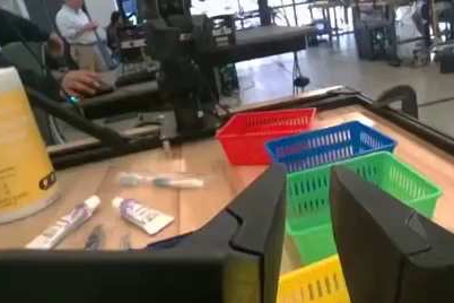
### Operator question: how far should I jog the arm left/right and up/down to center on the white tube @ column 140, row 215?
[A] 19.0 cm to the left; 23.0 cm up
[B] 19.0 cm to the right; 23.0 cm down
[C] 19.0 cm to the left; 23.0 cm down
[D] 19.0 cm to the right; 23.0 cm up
C

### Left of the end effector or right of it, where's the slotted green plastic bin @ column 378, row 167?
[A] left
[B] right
B

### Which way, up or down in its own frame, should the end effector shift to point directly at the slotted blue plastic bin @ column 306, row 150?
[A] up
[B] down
B

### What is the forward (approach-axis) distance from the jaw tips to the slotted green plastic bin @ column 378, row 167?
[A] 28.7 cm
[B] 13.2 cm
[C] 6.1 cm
A

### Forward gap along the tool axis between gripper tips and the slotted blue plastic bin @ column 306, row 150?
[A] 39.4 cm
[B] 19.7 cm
A

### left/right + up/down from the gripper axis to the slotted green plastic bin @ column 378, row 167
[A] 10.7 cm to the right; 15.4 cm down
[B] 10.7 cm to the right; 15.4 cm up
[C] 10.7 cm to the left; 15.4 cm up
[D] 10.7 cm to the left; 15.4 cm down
A

